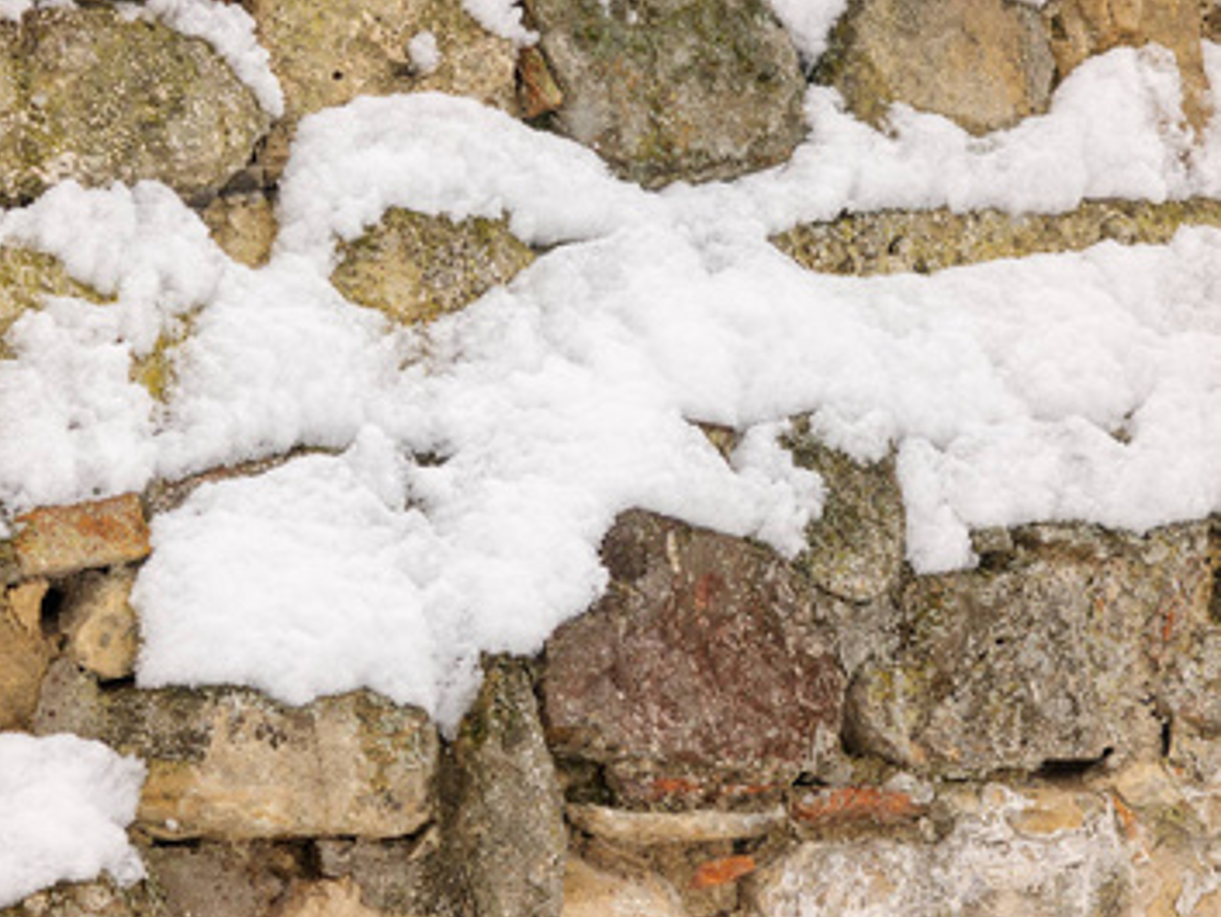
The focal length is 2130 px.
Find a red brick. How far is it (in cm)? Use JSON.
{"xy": [856, 807], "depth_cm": 190.1}
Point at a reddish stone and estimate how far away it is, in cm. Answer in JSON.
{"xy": [696, 659], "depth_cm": 176.5}
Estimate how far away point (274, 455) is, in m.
1.71
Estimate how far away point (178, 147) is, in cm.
169.9
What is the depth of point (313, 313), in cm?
174.7
